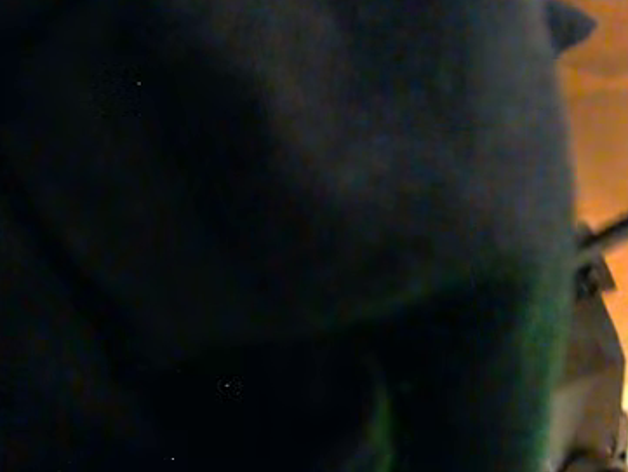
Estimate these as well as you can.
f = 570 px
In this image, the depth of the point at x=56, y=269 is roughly 15.6 cm.
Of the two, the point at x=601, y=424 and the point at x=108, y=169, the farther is the point at x=601, y=424.
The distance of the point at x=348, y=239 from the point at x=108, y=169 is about 8.0 cm.
